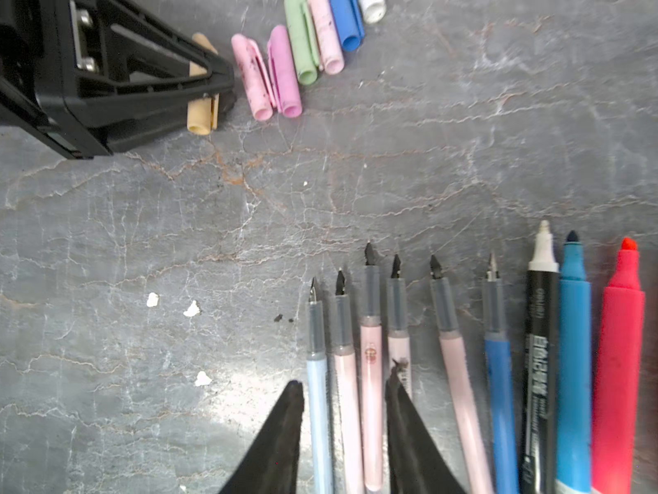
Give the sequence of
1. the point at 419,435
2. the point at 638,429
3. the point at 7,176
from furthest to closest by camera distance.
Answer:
the point at 7,176, the point at 638,429, the point at 419,435

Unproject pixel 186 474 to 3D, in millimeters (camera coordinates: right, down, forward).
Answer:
(-85, 127, 174)

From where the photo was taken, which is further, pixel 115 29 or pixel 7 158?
pixel 7 158

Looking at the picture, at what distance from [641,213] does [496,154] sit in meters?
0.08

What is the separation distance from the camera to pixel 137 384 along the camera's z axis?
7.29 inches

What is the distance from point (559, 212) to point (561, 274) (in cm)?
3.5

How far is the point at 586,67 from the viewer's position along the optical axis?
0.529 ft

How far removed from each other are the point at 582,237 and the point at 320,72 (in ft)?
0.62

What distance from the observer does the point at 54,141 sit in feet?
0.52

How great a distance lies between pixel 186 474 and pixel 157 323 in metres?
0.09

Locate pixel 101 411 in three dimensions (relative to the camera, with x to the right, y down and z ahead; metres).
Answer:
(-0.147, 0.099, 0.188)

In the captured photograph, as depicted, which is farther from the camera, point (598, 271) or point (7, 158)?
point (7, 158)

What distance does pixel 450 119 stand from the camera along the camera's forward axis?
0.17m

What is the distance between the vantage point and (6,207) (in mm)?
218

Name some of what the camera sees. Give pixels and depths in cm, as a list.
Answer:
- pens (573,363): 13.6 cm
- light-blue pen (318,405): 15.8 cm

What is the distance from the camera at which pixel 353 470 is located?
0.505 ft

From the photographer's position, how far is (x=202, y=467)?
0.17 m

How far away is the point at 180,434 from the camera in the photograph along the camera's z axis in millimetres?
177
